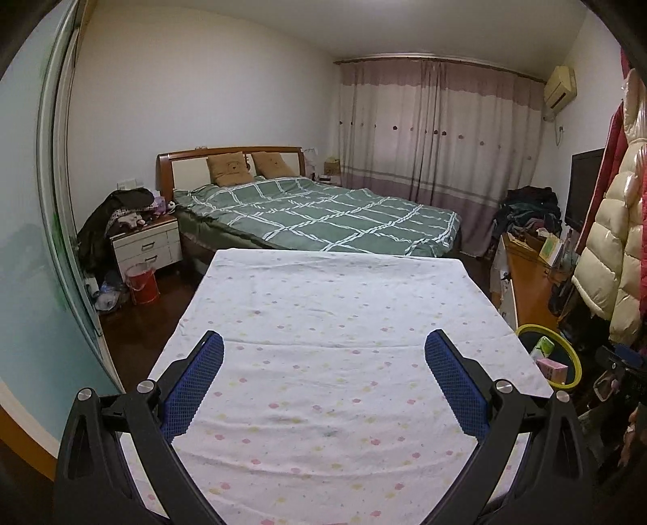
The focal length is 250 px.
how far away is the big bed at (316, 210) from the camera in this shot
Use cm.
Its depth is about 179 centimetres.
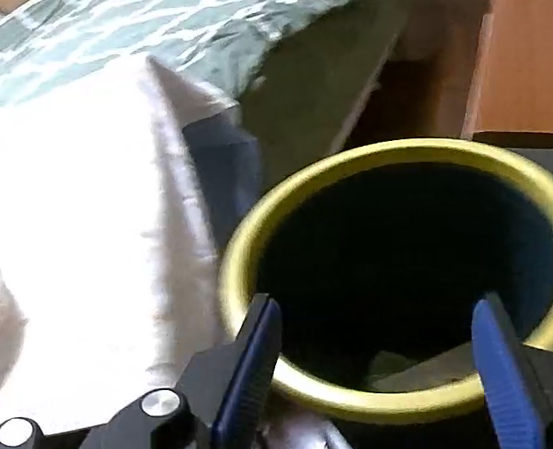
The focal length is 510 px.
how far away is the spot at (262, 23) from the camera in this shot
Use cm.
Its depth is about 105 centimetres.
